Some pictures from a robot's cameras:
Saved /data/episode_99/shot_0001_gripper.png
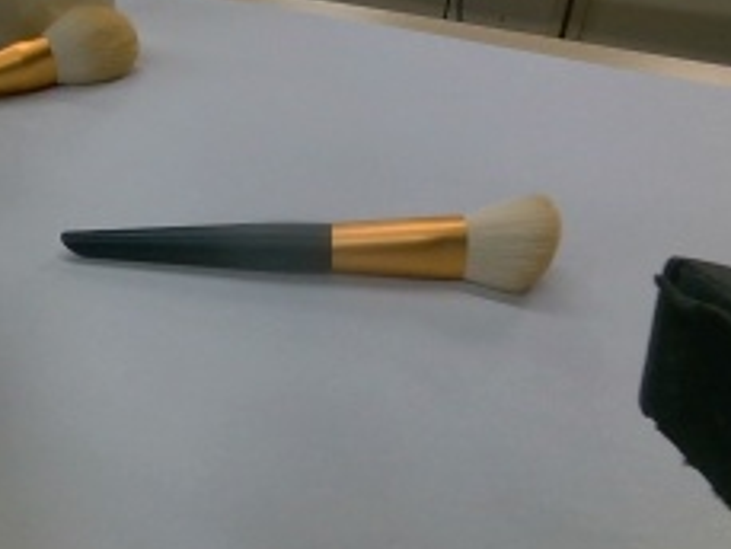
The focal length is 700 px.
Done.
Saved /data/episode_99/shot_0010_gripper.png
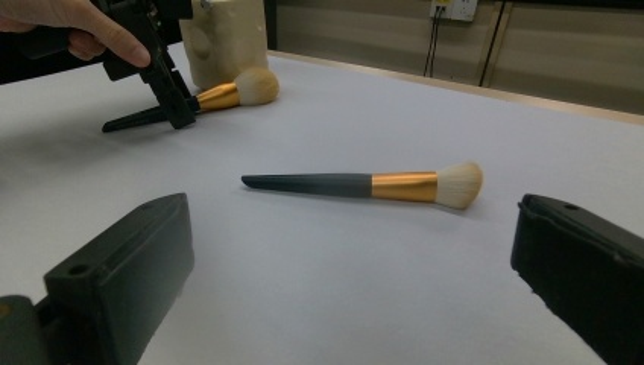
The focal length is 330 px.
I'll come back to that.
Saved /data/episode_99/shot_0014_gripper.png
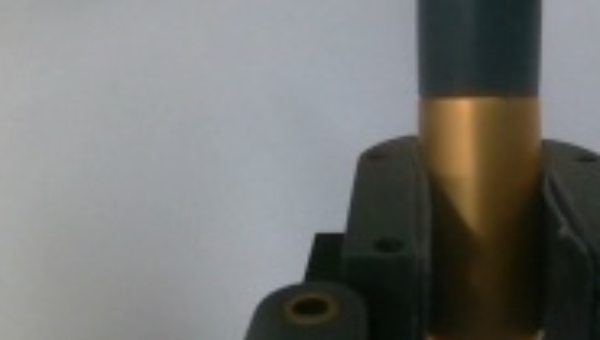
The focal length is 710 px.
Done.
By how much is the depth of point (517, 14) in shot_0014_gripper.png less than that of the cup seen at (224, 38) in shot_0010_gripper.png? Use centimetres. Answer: 29.0
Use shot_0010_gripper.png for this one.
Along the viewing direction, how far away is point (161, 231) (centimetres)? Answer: 7.2
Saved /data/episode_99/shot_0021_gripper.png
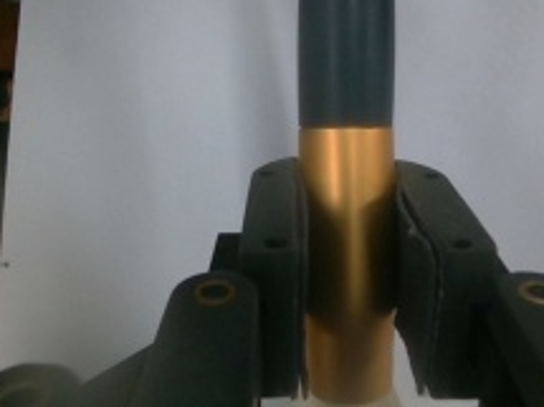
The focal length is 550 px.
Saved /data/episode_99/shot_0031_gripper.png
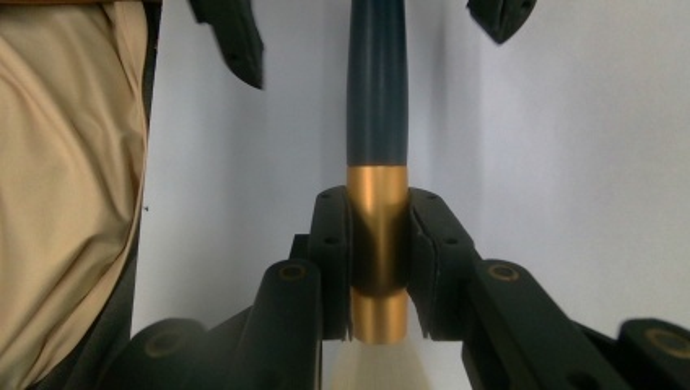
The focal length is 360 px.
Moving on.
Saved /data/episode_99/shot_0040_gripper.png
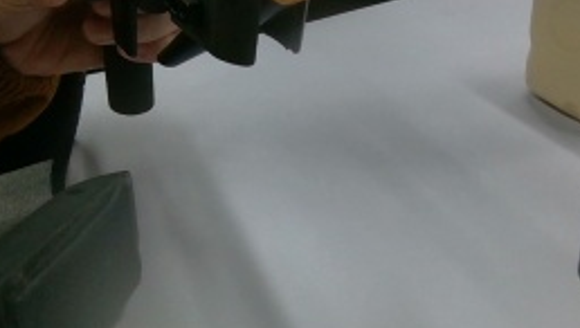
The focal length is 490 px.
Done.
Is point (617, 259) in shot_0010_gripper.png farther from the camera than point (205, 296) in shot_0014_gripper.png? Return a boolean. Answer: False
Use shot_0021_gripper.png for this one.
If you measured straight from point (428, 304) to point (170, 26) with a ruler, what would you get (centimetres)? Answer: 16.9
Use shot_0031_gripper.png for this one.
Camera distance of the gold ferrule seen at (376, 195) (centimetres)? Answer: 7.9
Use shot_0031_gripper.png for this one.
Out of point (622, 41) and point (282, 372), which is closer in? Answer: point (282, 372)
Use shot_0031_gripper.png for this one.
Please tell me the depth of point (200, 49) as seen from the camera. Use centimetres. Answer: 15.9
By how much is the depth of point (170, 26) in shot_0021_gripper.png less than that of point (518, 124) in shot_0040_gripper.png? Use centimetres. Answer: 9.7
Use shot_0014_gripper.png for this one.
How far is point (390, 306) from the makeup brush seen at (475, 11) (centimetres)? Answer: 3.3
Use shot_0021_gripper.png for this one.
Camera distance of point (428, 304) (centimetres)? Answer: 7.3
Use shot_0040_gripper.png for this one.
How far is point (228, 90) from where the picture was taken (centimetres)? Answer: 41.4
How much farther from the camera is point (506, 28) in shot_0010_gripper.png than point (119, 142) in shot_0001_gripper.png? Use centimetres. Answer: 95.1
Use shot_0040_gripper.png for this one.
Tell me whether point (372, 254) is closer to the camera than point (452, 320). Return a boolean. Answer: False
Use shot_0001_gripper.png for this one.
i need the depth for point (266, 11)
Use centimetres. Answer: 48.7
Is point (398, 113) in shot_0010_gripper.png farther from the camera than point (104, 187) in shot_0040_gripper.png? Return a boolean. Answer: True
